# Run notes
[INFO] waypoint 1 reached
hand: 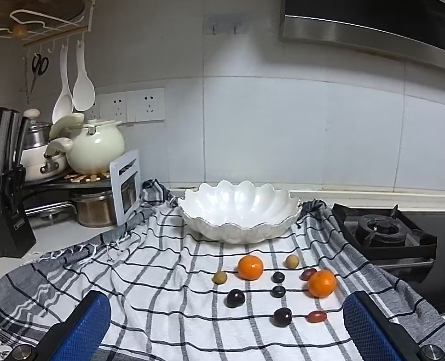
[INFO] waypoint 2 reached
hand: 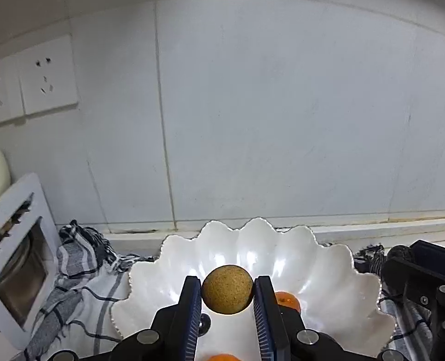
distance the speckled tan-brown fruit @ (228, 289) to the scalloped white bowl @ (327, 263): 265 millimeters
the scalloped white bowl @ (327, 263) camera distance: 331 millimeters
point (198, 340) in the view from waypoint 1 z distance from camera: 329 millimeters
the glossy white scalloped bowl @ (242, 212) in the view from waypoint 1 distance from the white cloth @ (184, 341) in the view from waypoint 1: 437 millimeters
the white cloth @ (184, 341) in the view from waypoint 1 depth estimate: 322 millimeters
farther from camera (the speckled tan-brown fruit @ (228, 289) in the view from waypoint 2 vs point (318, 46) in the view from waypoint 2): point (318, 46) in the view from waypoint 2
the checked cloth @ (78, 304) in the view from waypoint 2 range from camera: 303 millimeters
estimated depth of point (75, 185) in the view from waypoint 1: 610 millimeters
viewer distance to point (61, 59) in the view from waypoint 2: 287 millimeters
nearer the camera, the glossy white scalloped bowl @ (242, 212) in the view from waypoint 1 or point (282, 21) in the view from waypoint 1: point (282, 21) in the view from waypoint 1
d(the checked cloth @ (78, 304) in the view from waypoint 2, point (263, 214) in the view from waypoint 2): 283 millimeters
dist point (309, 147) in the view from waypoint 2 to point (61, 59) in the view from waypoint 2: 337 millimeters
